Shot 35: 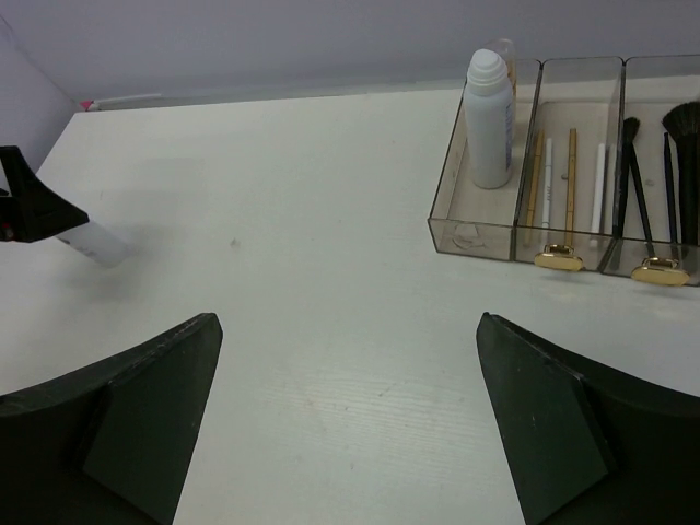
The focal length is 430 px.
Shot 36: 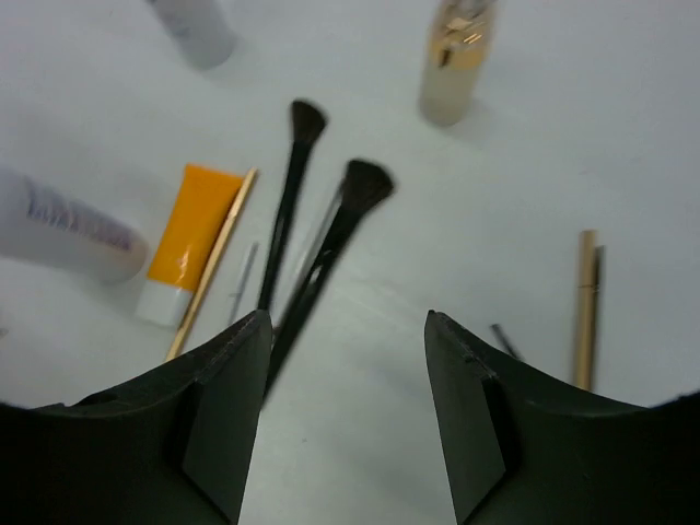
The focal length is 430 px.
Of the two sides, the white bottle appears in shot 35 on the right.
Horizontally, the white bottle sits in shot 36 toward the left.
